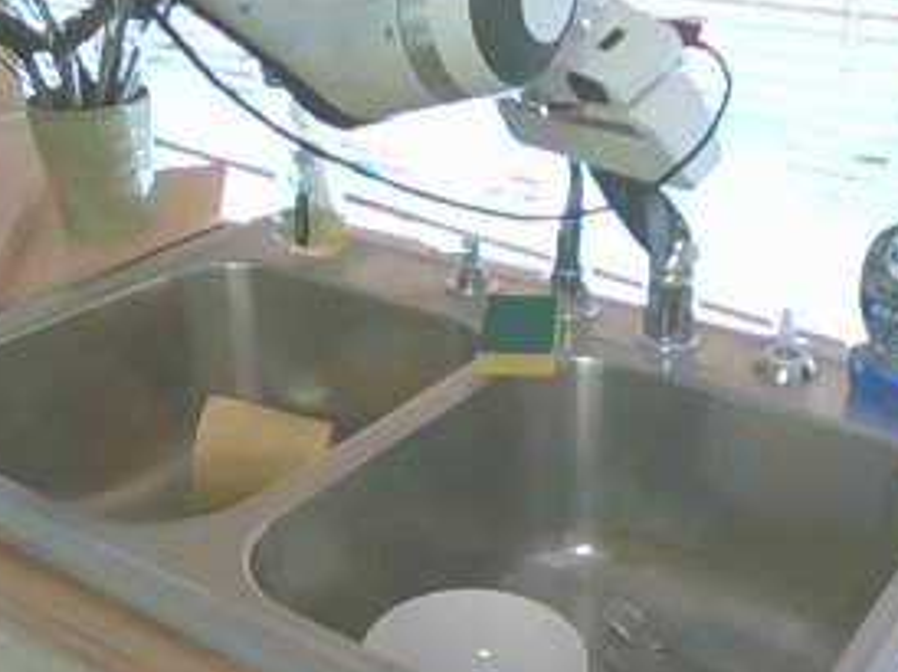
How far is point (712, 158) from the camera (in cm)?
83.7
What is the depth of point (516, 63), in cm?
72.6
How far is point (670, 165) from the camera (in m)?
0.826
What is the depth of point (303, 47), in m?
0.749
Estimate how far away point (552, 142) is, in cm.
93.9
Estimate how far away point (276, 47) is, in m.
0.736
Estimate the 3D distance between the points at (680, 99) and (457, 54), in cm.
16.5
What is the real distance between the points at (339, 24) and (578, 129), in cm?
20.8
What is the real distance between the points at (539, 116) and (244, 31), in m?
0.269
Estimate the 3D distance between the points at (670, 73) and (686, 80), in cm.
1.1
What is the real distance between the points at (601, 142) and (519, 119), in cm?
9.5
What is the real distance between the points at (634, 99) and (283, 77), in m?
0.215
